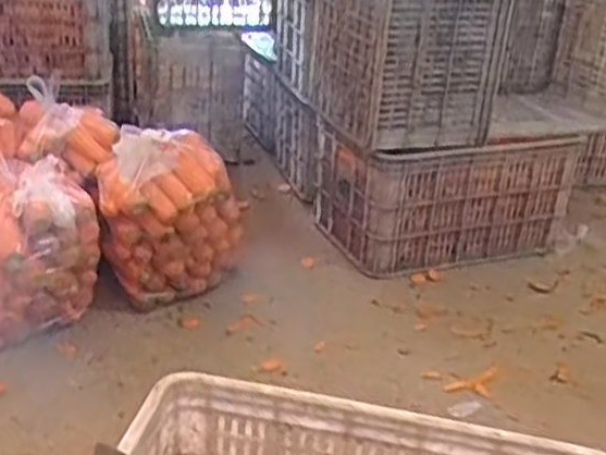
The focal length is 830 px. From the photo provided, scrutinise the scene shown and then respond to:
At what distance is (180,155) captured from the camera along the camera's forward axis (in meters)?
1.631

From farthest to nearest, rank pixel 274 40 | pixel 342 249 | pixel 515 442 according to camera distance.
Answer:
pixel 274 40, pixel 342 249, pixel 515 442

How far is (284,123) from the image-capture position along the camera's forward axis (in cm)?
247.9

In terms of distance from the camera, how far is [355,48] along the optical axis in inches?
73.50

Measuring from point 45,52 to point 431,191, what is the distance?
1076 millimetres

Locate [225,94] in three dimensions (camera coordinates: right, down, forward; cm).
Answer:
(-23.5, -40.5, 250.2)

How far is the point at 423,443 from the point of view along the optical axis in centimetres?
93.0

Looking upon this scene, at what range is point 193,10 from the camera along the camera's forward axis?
2691mm

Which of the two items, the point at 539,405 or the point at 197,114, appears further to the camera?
the point at 197,114

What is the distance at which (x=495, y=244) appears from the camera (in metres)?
2.066

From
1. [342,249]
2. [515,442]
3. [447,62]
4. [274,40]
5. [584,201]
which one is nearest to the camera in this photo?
[515,442]

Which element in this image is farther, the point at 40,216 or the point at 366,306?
the point at 366,306

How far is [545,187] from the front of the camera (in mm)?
2075

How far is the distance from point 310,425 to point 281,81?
169.5cm

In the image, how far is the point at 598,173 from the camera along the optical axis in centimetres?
260.2

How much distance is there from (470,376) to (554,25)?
1569 millimetres

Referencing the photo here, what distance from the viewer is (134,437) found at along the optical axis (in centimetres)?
87.4

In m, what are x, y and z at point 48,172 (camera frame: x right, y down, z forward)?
(-0.469, -0.101, 1.508)

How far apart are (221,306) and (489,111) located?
840mm

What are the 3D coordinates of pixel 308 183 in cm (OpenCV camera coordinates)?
(1.5, -12.0, 225.1)

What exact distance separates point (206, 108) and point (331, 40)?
0.533m

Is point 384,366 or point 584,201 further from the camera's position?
point 584,201

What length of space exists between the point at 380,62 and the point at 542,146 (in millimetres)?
540
